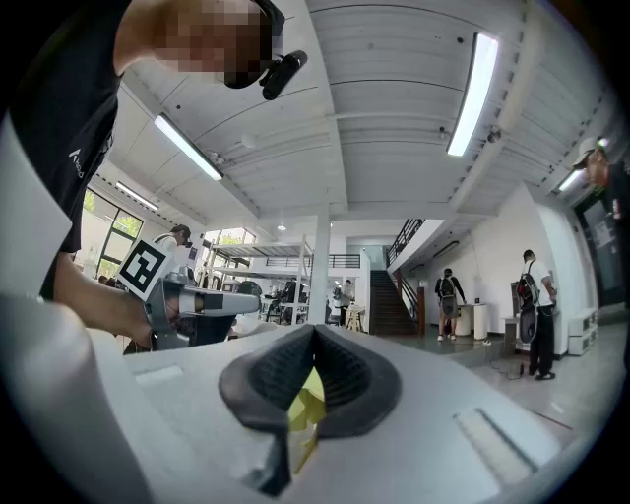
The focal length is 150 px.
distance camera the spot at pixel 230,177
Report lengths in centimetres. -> It's about 243.6 centimetres away.
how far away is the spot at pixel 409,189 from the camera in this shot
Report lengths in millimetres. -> Depth: 2330 millimetres.
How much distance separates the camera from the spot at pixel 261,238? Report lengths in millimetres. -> Somewhere near 8081 millimetres.
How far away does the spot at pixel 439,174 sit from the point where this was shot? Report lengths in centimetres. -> That's 186.9 centimetres.
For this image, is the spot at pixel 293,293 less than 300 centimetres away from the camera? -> Yep
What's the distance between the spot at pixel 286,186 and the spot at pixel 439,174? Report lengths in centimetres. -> Roughly 269.2 centimetres in a straight line.
